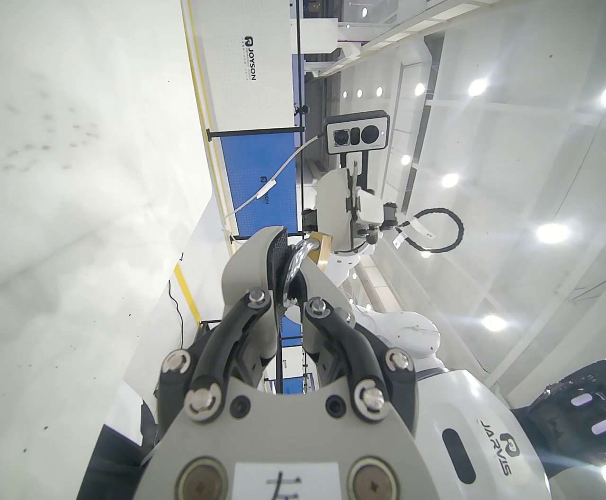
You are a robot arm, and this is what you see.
The point at 240,299 is at a depth of 0.095 m.
The photo places the point at 381,117 at a depth of 0.220 m.
The point at 334,101 is at a depth of 6.804 m.
Comparing the point at 102,308 and the point at 462,290, the more distant object is the point at 462,290.
The straight-line distance between the point at 102,308 and the point at 223,110 is 3.000 m.
The point at 223,110 is at a depth of 2.610 m.
